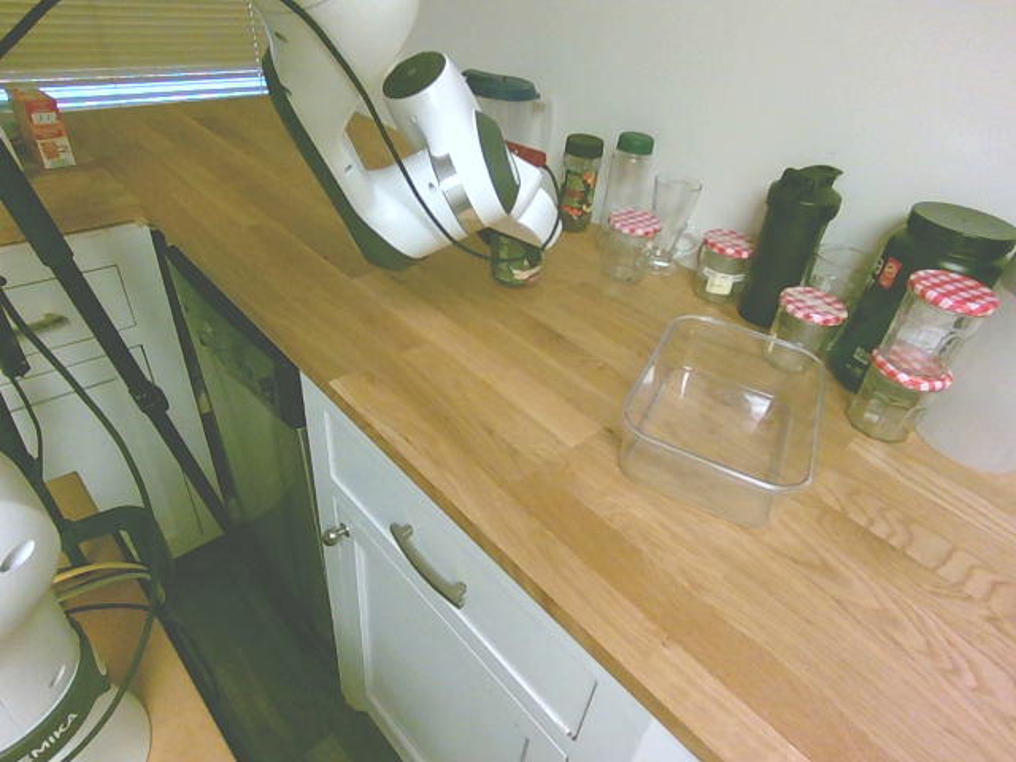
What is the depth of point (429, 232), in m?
0.617
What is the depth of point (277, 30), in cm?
40.8
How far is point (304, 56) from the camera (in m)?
0.428
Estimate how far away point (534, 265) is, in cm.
87.8
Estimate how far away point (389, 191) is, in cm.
60.4
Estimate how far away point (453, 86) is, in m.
0.595
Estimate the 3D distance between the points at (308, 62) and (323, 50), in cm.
1.6
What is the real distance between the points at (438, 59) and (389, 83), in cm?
5.3
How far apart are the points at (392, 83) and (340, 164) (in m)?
0.092
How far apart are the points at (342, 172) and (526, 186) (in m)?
0.205
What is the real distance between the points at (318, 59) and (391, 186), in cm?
17.5
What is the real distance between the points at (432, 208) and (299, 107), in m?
0.147
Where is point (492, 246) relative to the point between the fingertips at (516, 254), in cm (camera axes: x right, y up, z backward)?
-3.5, 1.1, 0.2
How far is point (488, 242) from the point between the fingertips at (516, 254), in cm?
4.6
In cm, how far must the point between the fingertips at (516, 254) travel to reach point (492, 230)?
5.0
